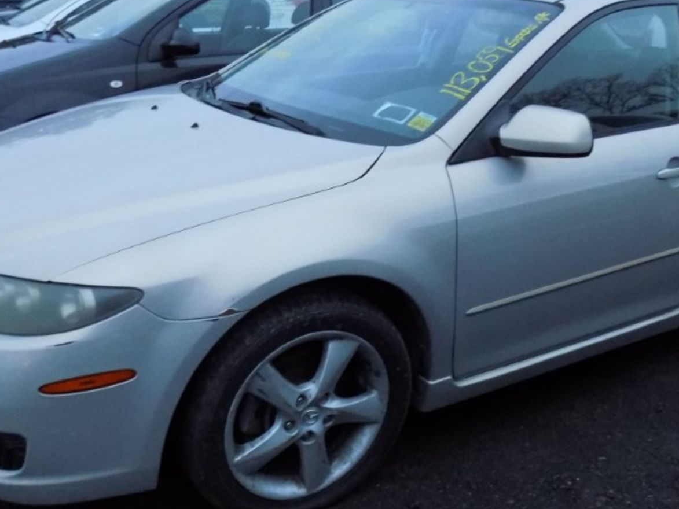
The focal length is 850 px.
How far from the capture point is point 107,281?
2.05 meters

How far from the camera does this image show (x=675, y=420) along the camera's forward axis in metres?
3.11

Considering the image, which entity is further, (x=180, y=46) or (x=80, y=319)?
(x=180, y=46)

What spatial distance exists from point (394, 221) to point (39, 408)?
1046 mm

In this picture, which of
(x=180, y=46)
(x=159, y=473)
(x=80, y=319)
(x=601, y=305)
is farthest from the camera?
(x=180, y=46)

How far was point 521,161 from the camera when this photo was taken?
2.62 m

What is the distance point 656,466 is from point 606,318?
0.53m

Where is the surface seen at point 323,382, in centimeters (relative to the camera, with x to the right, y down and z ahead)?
(-4, 36, 240)

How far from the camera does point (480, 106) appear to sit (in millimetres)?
2616

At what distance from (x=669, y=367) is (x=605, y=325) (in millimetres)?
691

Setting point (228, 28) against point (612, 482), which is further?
point (228, 28)

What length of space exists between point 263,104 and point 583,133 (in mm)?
1143

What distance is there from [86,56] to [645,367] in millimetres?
3574

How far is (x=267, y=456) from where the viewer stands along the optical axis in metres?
2.36

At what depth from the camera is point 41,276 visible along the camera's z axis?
2064 mm

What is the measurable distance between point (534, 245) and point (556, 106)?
1.59 ft

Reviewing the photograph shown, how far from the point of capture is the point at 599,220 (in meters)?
2.79

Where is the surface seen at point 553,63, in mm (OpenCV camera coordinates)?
(700, -625, 2766)

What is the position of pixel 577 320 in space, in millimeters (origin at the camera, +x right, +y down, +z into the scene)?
(823, 228, 2904)

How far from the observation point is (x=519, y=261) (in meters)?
2.64

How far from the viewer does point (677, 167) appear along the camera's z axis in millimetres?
2977

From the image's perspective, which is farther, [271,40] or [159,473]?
[271,40]

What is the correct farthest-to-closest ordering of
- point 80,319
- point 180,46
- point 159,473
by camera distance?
point 180,46
point 159,473
point 80,319
